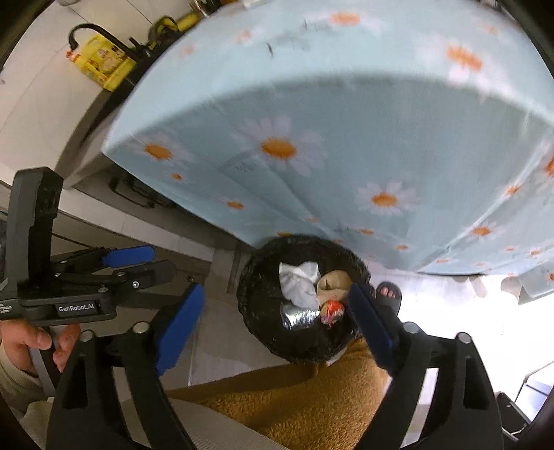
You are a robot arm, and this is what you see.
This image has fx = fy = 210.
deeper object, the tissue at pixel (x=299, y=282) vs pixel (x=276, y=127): the tissue at pixel (x=299, y=282)
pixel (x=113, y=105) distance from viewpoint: 42.0 cm
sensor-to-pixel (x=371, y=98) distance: 7.2 cm
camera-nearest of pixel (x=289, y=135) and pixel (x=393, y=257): pixel (x=289, y=135)
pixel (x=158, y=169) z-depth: 19.0 cm
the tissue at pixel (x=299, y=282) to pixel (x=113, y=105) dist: 72.8 cm
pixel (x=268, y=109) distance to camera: 9.6 cm
